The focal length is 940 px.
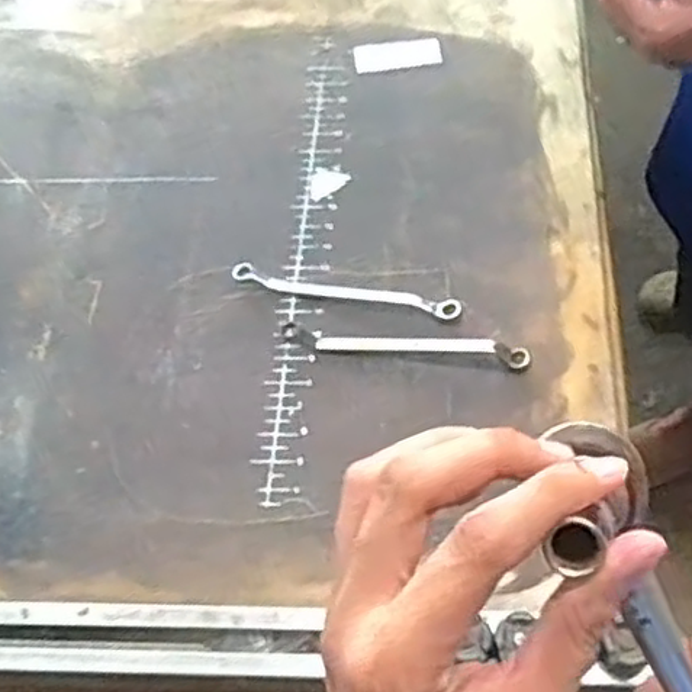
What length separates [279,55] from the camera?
104.8 centimetres

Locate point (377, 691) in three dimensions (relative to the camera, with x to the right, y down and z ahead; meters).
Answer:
(0.009, 0.092, 0.250)

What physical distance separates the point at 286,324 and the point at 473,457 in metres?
0.586

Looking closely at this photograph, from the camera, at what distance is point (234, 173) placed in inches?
37.51

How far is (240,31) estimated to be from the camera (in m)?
1.077

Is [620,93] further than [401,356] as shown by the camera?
Yes

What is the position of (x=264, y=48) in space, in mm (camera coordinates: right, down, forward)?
(-90, -333, 1056)

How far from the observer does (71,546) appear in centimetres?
75.0

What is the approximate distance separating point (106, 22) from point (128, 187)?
0.275 meters

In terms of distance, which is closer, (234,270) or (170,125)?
(234,270)

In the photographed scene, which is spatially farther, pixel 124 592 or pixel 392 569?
pixel 124 592

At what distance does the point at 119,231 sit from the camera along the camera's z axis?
92.2 centimetres

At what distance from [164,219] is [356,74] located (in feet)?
0.881

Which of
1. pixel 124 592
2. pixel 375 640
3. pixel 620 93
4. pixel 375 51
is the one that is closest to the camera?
pixel 375 640

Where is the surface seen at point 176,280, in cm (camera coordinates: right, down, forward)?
(-15.8, -6.1, 88.7)

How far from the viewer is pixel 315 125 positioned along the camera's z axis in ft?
3.213

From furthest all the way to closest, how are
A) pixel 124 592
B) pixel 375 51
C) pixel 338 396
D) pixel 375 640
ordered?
pixel 375 51, pixel 338 396, pixel 124 592, pixel 375 640

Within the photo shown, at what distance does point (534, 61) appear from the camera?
3.313 feet

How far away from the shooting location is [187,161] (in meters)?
0.963

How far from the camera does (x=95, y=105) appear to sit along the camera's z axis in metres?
1.018

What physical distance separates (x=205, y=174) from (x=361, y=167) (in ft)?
0.518

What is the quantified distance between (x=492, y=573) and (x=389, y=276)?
2.091 ft

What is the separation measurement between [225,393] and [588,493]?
23.20 inches
